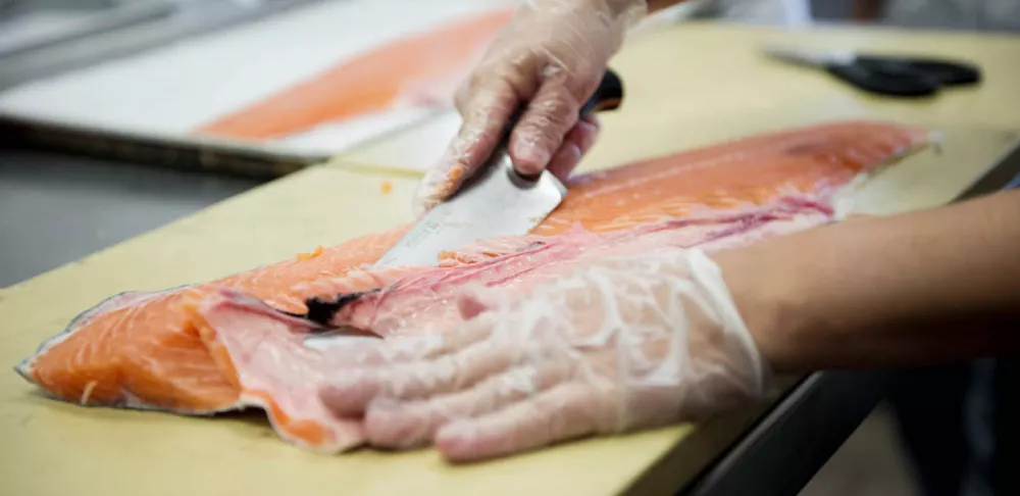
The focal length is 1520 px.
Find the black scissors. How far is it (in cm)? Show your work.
Pixel: (885, 71)
Edge pixels: (765, 51), (979, 80)
Size in pixels = √((979 - 765)² + (80 - 51)²) = 216 px
Physical size ≈ 18.1 cm
Depth = focal length × physical size / size in pixels = 1520 × 18.1 / 216 = 127.4 cm
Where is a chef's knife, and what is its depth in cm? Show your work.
Pixel: (493, 198)
Edge pixels: (374, 265), (621, 100)
Size in pixels = √((621 - 374)² + (265 - 100)²) = 297 px
Physical size ≈ 17.9 cm
Depth = focal length × physical size / size in pixels = 1520 × 17.9 / 297 = 91.6 cm
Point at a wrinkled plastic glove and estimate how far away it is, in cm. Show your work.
Pixel: (560, 363)
Edge pixels: (330, 406), (744, 327)
Size in pixels = √((744 - 330)² + (406 - 327)²) = 421 px
Physical size ≈ 20.1 cm
Depth = focal length × physical size / size in pixels = 1520 × 20.1 / 421 = 72.6 cm
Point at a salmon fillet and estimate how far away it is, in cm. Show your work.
Pixel: (415, 299)
Edge pixels: (48, 391), (923, 134)
Size in pixels = √((923 - 48)² + (391 - 134)²) = 912 px
Physical size ≈ 48.0 cm
Depth = focal length × physical size / size in pixels = 1520 × 48.0 / 912 = 80.0 cm
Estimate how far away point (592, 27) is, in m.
1.04
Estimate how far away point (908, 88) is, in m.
1.23
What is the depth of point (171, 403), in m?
0.75
